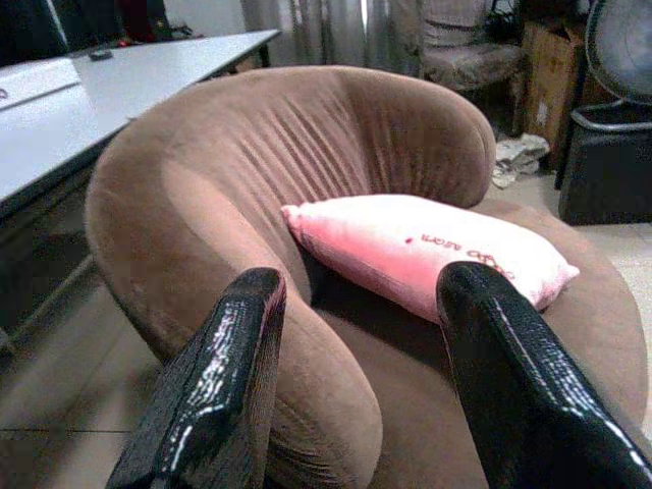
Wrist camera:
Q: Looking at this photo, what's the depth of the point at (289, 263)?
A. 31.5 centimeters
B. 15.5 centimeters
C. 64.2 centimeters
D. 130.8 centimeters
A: C
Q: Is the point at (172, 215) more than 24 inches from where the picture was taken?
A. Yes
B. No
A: B
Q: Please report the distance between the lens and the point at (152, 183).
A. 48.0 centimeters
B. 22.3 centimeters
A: A
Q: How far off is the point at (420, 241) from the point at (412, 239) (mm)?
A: 12 millimeters
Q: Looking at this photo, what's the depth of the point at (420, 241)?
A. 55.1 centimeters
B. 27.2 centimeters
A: A
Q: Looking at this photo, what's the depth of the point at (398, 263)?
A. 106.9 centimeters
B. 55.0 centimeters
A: B
